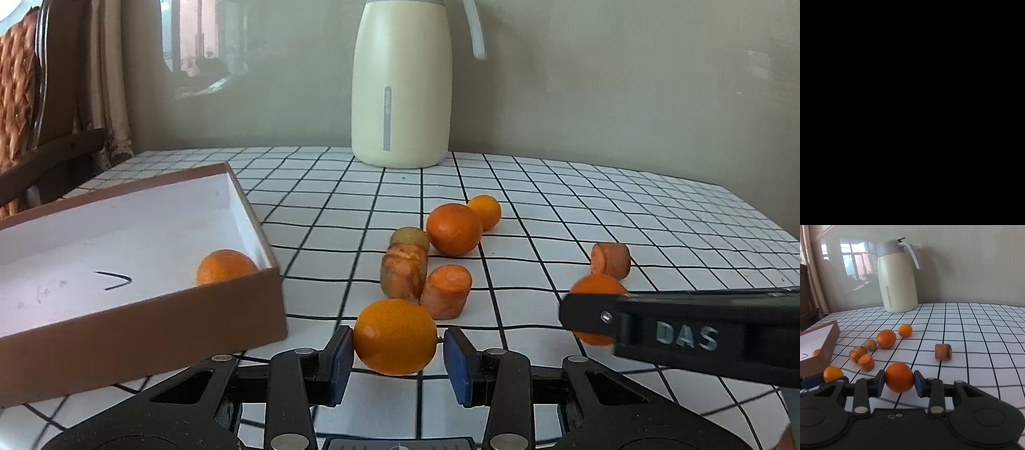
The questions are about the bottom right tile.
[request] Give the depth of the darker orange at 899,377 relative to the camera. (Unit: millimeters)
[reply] 121 millimeters, roughly.
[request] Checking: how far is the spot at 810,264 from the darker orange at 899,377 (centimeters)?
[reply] Estimated: 89.4 centimeters.
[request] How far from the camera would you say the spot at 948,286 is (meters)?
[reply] 0.493 meters or so.
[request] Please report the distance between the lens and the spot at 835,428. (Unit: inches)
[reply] It's about 1.4 inches away.
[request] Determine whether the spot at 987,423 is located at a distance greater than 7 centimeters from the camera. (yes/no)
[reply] no
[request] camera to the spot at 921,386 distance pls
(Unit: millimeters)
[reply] Estimated at 95 millimeters.
